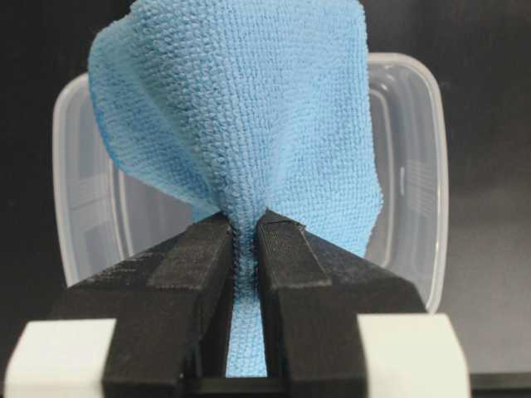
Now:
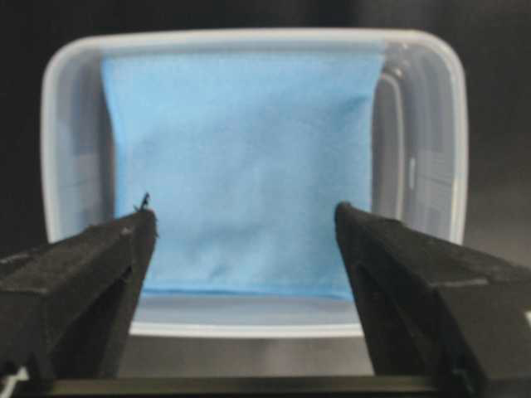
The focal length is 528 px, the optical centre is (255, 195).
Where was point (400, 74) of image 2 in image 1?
[386, 88]
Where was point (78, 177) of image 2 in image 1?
[89, 196]
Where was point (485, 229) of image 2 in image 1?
[475, 231]
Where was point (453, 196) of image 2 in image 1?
[437, 204]
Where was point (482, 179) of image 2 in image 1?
[469, 184]
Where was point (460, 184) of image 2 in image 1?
[442, 192]
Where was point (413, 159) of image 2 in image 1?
[403, 168]
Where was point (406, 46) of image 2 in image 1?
[387, 66]
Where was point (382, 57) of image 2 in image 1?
[367, 76]
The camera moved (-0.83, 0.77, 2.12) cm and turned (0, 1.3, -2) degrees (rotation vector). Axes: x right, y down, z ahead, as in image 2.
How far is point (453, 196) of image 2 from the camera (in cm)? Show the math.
Same point in image 1: (437, 204)
Lens distortion: small
Without the rotation = (437, 204) rotated by (0, -1.3, 2) degrees = (423, 210)
Disparity in x = 423 - 453 = -30 px
Pixels from centre = 423 - 255 = 168 px
Depth = (focal length · move right - pixels from centre · move ahead) / disparity = (528 · (-0.83) - 168 · 2.12) / (-30) = (-438.24 - 356.16) / (-30) = -794.4 / (-30) = 26.5 cm
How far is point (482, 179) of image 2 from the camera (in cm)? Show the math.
Same point in image 1: (469, 184)
Lens distortion: small
Without the rotation = (469, 184) rotated by (0, -1.3, 2) degrees = (455, 191)
Disparity in x = 455 - 482 = -27 px
Pixels from centre = 455 - 255 = 200 px
Depth = (focal length · move right - pixels from centre · move ahead) / disparity = (528 · (-0.83) - 200 · 2.12) / (-27) = (-438.24 - 424) / (-27) = -862.24 / (-27) = 31.9 cm
